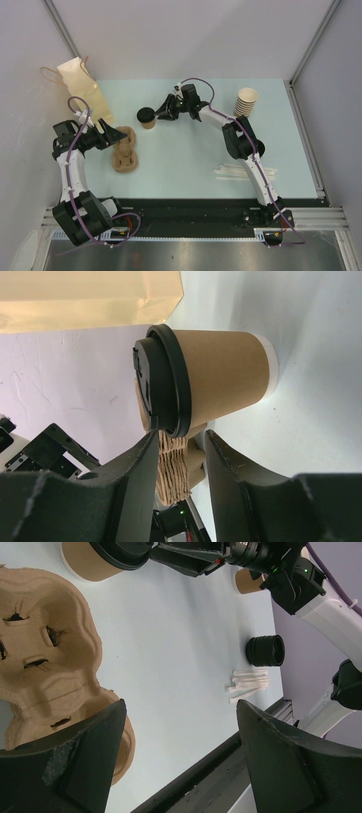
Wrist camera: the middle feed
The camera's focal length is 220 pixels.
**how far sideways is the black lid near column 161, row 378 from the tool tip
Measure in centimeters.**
left 1.2

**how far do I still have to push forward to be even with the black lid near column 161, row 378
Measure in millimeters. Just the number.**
16

